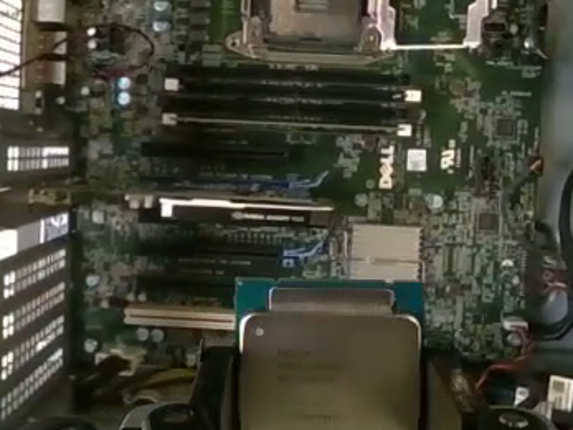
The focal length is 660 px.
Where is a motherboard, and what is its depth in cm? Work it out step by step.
Pixel: (304, 81)
Opposite edges: (70, 106), (539, 106)
Size in pixels = 539 - 70 = 469 px
Real size ≈ 29.0 cm
Depth = focal length · real size / size in pixels = 660 · 29.0 / 469 = 40.8 cm
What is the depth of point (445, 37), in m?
0.401
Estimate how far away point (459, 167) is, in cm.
40.5
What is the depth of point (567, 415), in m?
0.361
